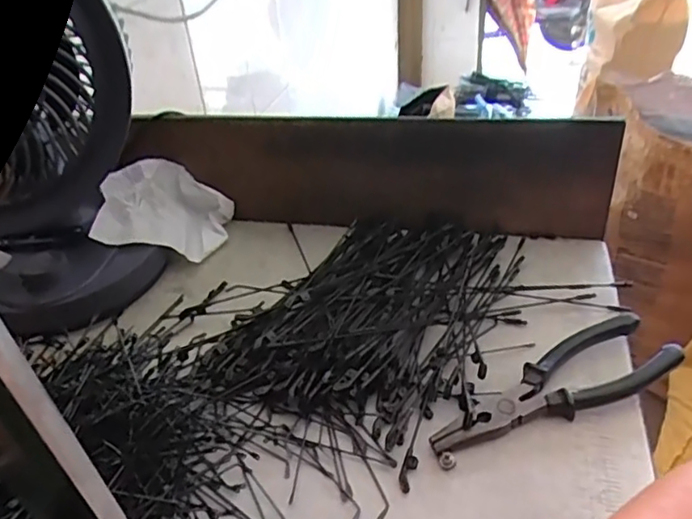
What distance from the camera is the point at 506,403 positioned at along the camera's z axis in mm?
380

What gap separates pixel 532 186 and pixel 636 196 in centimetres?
58.8

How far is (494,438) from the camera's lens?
37.2 cm

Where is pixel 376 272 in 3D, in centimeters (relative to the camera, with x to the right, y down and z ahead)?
(2.5, 1.0, 48.0)

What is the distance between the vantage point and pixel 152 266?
20.62 inches

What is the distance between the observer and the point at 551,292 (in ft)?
1.529

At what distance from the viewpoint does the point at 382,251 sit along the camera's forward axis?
0.516 metres

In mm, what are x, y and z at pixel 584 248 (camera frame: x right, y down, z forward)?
(211, -10, 521)

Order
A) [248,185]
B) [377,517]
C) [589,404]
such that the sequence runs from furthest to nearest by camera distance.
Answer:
[248,185], [589,404], [377,517]

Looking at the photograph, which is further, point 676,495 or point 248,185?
point 248,185

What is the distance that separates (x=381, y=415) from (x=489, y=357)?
95 mm

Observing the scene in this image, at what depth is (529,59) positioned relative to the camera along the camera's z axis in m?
2.414

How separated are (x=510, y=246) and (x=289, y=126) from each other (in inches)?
9.07

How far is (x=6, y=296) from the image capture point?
1.549ft

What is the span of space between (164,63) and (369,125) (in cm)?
46.5

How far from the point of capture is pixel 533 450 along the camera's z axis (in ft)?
1.206

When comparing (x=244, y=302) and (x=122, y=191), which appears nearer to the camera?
(x=244, y=302)

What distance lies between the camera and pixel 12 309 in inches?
18.21

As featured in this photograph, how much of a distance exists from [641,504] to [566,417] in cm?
11.8

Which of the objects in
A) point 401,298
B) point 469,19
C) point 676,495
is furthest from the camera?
point 469,19

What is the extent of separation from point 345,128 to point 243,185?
4.97 inches

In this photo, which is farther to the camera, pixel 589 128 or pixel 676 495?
pixel 589 128

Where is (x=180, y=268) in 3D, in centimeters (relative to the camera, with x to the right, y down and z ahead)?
(-15.4, 0.9, 54.7)
